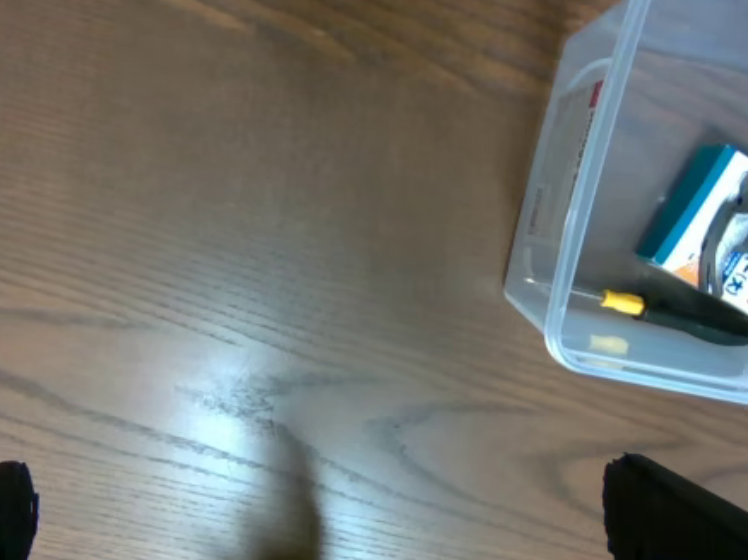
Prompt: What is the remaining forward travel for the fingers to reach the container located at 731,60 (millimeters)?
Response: 280 mm or so.

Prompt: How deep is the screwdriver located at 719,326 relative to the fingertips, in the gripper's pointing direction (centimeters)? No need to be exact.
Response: That'd be 23 cm.

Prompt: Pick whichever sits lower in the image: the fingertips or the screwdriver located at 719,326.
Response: The fingertips are lower in the image.

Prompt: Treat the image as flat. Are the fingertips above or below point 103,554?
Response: The fingertips appear above point 103,554 in the image.

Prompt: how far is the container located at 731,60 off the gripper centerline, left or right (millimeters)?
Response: It comes to 232 mm right.

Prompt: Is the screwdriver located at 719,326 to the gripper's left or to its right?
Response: For the screwdriver located at 719,326, it's right.

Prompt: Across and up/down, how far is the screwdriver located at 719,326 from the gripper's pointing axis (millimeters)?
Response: It's 241 mm right and 104 mm down in the gripper's frame.

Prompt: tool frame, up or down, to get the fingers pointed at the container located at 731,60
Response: In gripper coordinates, pointing straight at the container located at 731,60 requires the gripper to move up.

